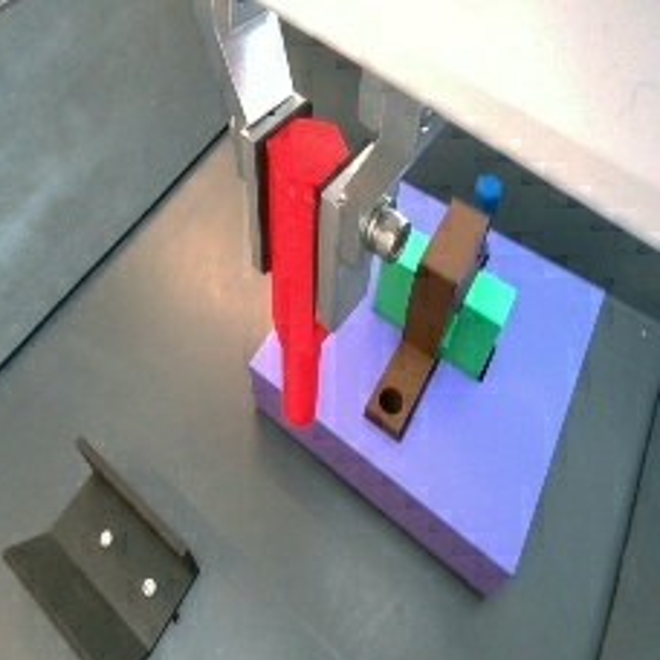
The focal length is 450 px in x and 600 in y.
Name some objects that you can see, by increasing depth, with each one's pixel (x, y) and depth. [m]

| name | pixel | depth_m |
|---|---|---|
| brown bracket | [453, 259] | 0.319 |
| purple square block | [467, 476] | 0.335 |
| green block | [470, 340] | 0.351 |

